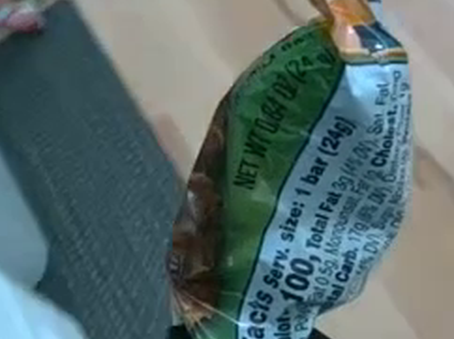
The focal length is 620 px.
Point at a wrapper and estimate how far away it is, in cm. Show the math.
Location: (291, 212)
Opposite edges: (172, 243), (333, 307)
Apparent span = sqrt((333 - 172)**2 + (307 - 243)**2) = 173 px
Actual span ~ 2.6 cm
Distance = focal length * actual span / apparent span = 620 * 2.6 / 173 = 9.3 cm
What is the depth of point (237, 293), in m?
0.090
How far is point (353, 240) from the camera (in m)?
0.089
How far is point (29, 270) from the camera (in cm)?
33.0
